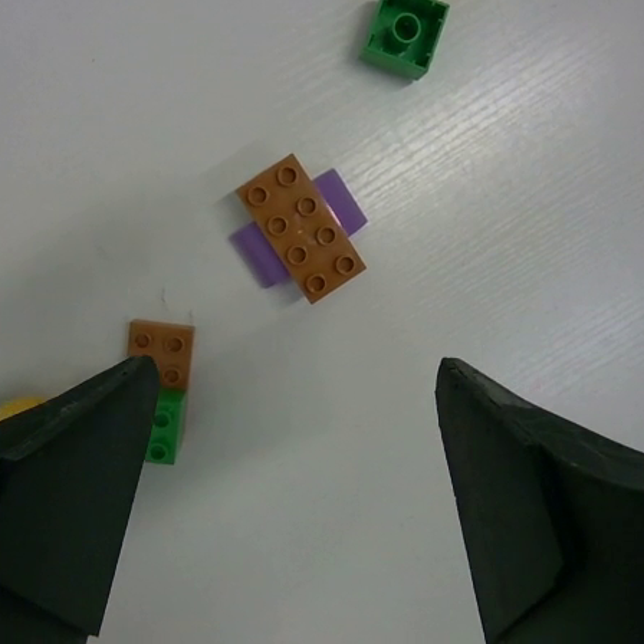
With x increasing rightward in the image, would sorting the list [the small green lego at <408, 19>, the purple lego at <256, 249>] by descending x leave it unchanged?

Yes

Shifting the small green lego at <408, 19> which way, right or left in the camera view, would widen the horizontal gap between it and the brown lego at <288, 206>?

Right

